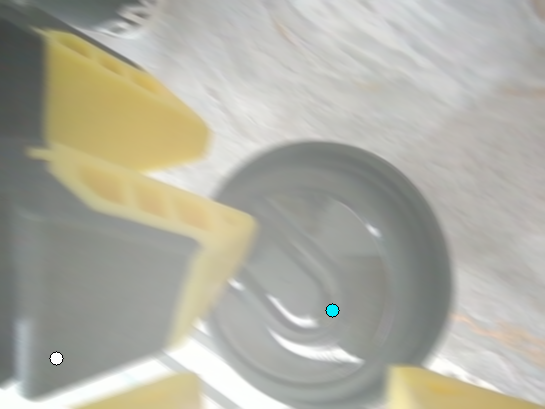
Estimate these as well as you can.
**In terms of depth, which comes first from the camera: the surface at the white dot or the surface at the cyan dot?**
The surface at the white dot, it seems.

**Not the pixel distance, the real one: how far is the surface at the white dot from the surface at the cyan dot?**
Around 0.072 m.

